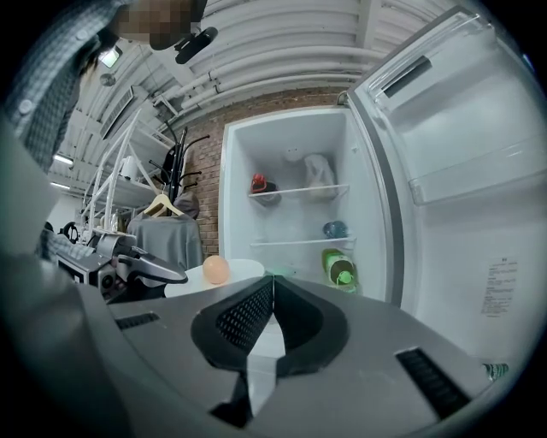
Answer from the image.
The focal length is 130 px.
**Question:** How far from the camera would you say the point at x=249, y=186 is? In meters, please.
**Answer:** 0.554 m

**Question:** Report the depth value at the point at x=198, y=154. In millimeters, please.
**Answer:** 1164 mm

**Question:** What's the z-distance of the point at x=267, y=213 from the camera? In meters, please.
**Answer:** 0.786 m

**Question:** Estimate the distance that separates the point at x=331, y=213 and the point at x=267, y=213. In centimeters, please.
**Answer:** 38.0 cm

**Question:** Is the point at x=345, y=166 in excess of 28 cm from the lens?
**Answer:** yep

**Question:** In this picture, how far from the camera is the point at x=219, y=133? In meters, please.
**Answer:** 1.148 m

